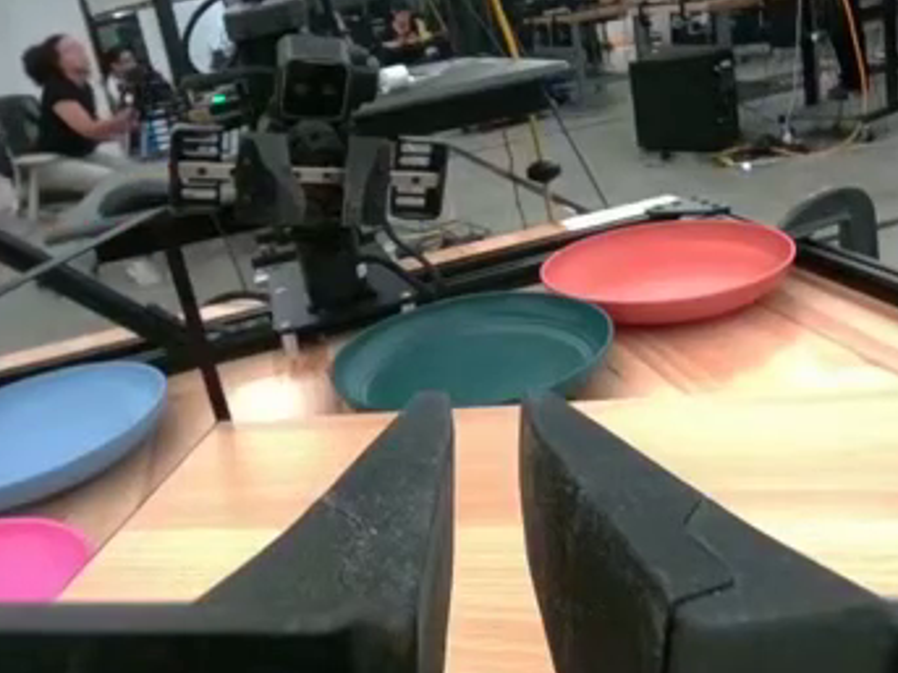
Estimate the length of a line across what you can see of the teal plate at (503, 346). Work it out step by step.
Physical span ≈ 19.4 cm
Opposite edges: (335, 357), (609, 343)
Apparent span = √((609 - 335)² + (357 - 343)²) = 274 px
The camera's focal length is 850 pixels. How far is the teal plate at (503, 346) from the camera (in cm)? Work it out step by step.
Depth = focal length · physical span / apparent span = 850 · 19.4 / 274 = 60.2 cm
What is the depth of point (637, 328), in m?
0.621
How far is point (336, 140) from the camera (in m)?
0.576
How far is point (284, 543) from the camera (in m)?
0.067
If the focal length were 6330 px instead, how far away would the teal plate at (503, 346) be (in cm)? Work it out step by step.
Depth = focal length · physical span / apparent span = 6330 · 19.4 / 274 = 448.2 cm
